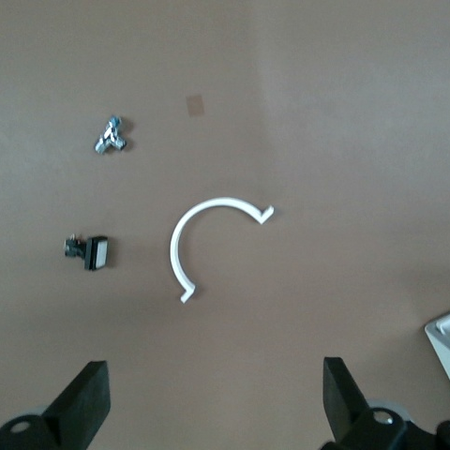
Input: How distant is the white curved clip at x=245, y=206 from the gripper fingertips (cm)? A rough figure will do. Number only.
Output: 39
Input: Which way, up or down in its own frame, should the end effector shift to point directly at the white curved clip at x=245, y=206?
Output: up
